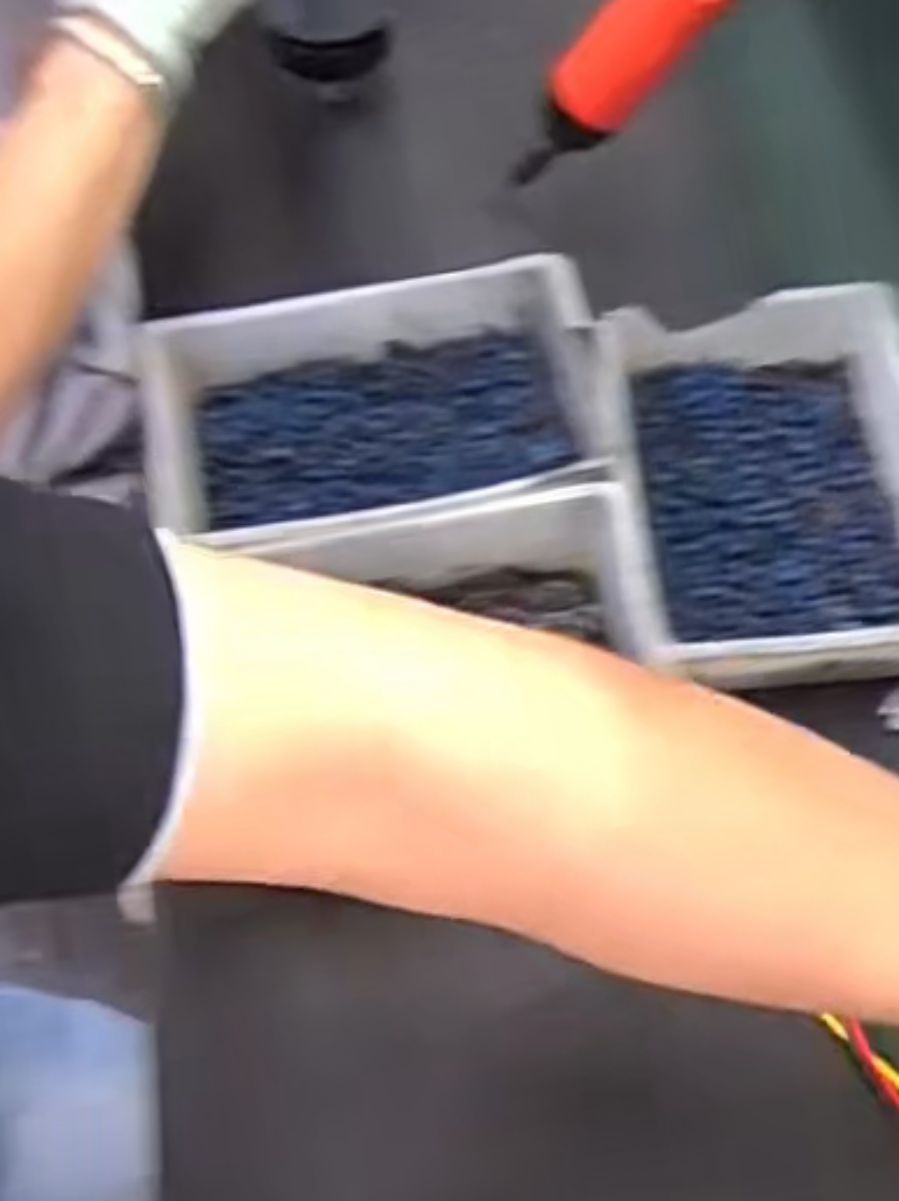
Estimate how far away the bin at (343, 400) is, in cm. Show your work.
Opposite edges: (145, 441), (586, 365)
Physical size ≈ 20.9 cm
Apparent size = √((586 - 145)² + (441 - 365)²) = 448 px
Focal length ≈ 1340 px
Distance from the camera = focal length · physical size / apparent size = 1340 · 20.9 / 448 = 62.5 cm
